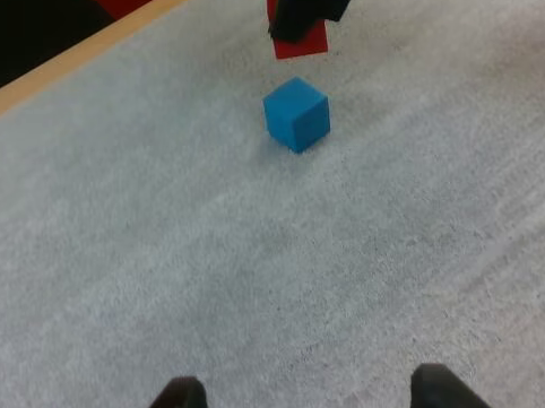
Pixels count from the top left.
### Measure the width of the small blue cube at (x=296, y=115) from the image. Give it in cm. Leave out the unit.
5.8

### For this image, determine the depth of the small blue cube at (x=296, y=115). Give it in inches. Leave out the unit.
21.4

